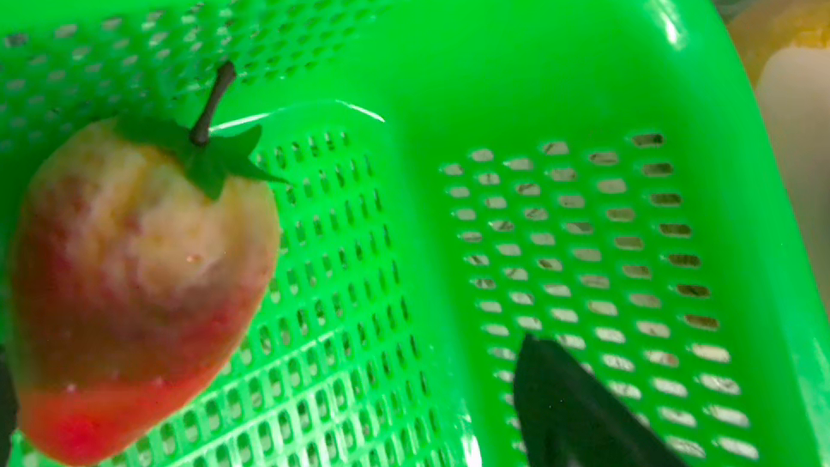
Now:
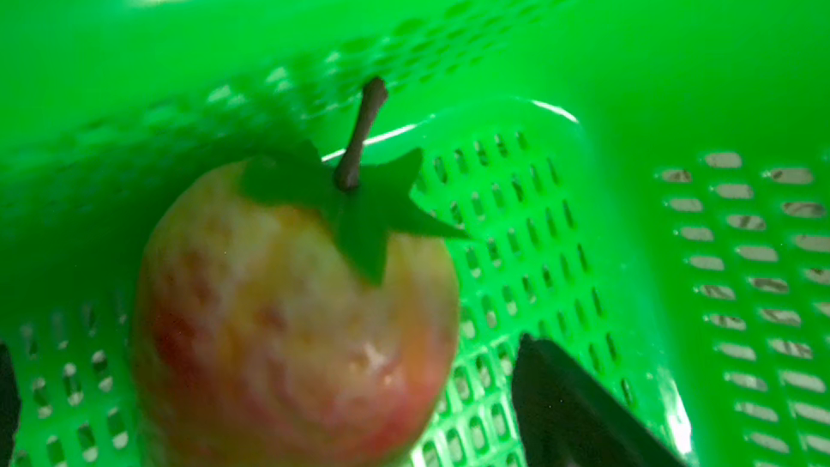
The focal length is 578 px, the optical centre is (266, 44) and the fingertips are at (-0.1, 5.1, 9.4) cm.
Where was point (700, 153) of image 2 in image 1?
[468, 150]
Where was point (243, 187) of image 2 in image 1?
[116, 130]
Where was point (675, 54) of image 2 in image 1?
[449, 71]
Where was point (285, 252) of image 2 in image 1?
[145, 178]
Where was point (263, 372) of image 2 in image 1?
[121, 264]
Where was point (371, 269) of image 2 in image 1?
[211, 193]
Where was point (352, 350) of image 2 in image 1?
[192, 251]
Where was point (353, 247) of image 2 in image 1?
[199, 179]
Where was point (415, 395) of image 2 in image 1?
[236, 292]
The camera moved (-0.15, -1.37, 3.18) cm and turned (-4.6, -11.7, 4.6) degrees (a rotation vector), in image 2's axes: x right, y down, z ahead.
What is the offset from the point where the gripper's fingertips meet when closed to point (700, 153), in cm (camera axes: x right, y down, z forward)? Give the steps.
In image 1: (468, 150)
Lens distortion: small
With the camera's turn undone = (468, 150) rotated by (4.6, 11.7, -4.6) degrees = (617, 88)
Shift in x = 617 − 700 = -83 px
Pixels from centre = 617 − 266 = 351 px
Depth = (focal length × move right − pixels from centre × move ahead) ÷ shift = (578 × (-0.15) − 351 × 3.18) ÷ (-83) = (-86.7 − 1116.18) ÷ (-83) = -1202.88 ÷ (-83) = 14.5 cm
Right of the camera ≈ 10.9 cm
Down from the camera ≈ 2.6 cm
Offset = (right, down, depth) − fingertips = (10.9, 2.6, 14.5) − (-0.1, 5.1, 9.4) = (11.0, -2.5, 5.1) cm
Between the fingers? no
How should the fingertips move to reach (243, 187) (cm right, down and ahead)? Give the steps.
In image 1: (116, 130)
Lens distortion: small
With the camera's turn undone = (116, 130) rotated by (4.6, 11.7, -4.6) degrees = (243, 88)
Shift in y = 88 − 187 = -99 px
Pixels from centre = 88 − 44 = 44 px
Depth = (focal length × move down − pixels from centre × move ahead) ÷ shift = (578 × (-1.37) − 44 × 3.18) ÷ (-99) = (-791.86 − 139.92) ÷ (-99) = -931.78 ÷ (-99) = 9.4 cm
Right of the camera = (x − centre x) × depth ÷ focal length = (243 − 266) × 9.4 ÷ 578 = -0.4 cm
Down from the camera = (y − centre y) × depth ÷ focal length = (187 − 44) × 9.4 ÷ 578 = 2.3 cm
Offset = (right, down, depth) − fingertips = (-0.4, 2.3, 9.4) − (-0.1, 5.1, 9.4) = (-0.3, -2.8, 0.0) cm
Between the fingers? no
